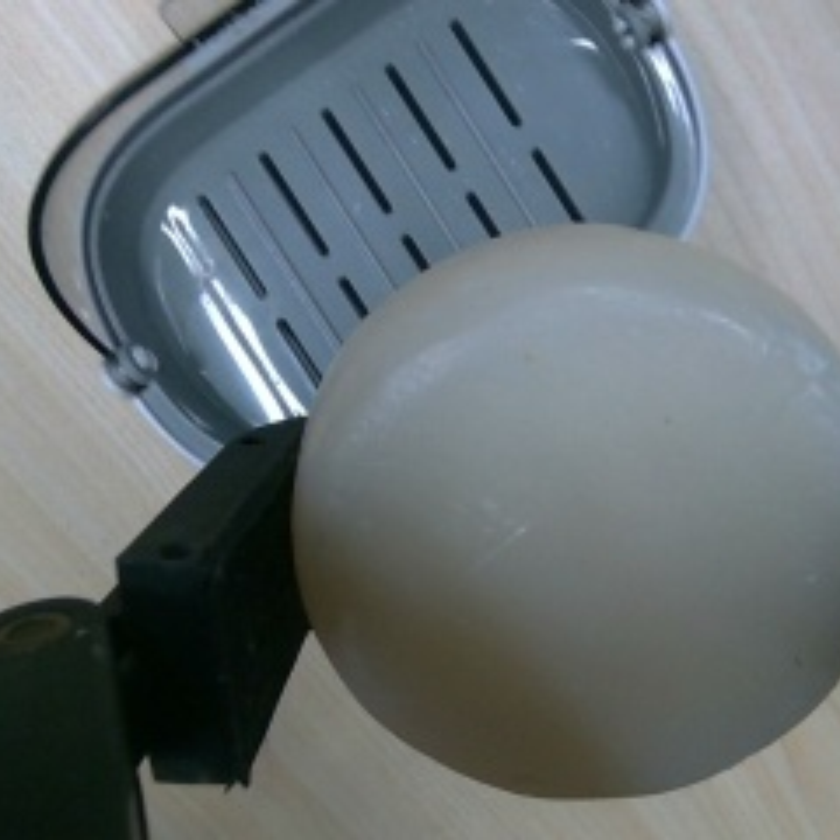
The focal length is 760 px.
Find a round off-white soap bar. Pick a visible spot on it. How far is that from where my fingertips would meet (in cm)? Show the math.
Where the fingertips would meet: at (569, 478), depth ≈ 11.2 cm
Round off-white soap bar: at (596, 509), depth ≈ 7.5 cm
Ahead = object depth - fingertip depth = 7.5 - 11.2 = -3.7 cm
Right of the fingertips ≈ 0.0 cm
Down from the fingertips ≈ 0.0 cm
Straight-line distance = sqrt(ahead^2 + right^2 + down^2) = sqrt((-3.7)^2 + 0.0^2 + 0.0^2) = 3.7 cm
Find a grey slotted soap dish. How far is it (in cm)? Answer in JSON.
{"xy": [348, 134], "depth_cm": 18.6}
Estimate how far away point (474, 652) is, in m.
0.080
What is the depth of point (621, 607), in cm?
7.7
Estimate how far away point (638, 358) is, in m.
0.072
